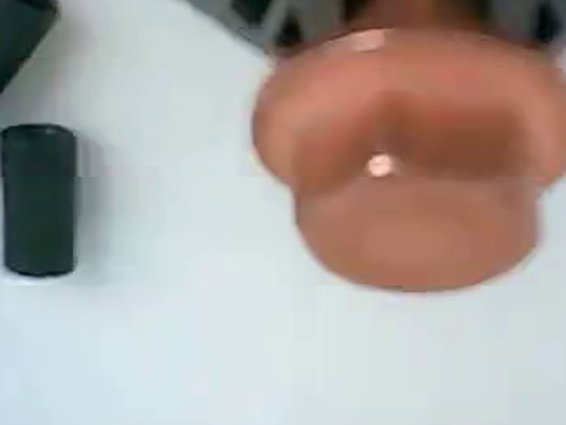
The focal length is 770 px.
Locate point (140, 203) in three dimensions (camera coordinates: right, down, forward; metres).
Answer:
(-0.066, -0.004, 0.353)

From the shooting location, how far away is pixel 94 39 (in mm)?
340

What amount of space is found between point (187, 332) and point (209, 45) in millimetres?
132

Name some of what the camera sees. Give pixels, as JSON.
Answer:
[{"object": "copper bolt", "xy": [412, 157]}]

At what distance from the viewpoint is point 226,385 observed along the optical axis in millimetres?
354

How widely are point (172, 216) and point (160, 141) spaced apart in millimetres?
35

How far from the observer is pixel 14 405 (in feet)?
1.043

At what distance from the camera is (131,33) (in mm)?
343

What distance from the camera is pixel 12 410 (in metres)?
0.317

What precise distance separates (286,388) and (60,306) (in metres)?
0.112

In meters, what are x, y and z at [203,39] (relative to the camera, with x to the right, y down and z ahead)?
(-0.036, -0.078, 0.350)

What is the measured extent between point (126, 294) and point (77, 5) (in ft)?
0.430

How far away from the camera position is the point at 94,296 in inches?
13.42

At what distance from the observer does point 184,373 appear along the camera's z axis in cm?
34.8

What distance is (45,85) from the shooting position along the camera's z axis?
338 millimetres
